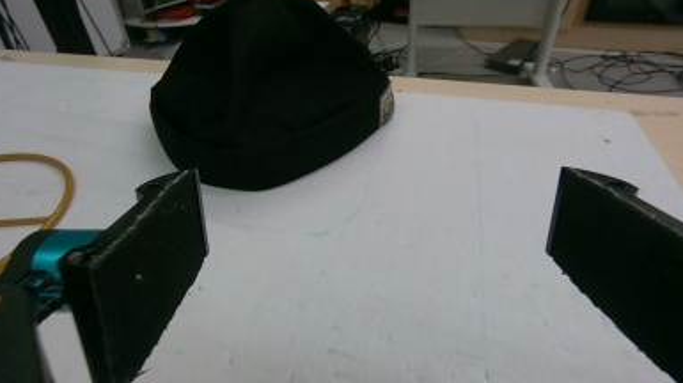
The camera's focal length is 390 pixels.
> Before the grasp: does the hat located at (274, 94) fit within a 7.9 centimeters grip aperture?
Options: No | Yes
No
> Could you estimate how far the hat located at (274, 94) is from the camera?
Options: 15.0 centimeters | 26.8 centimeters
26.8 centimeters
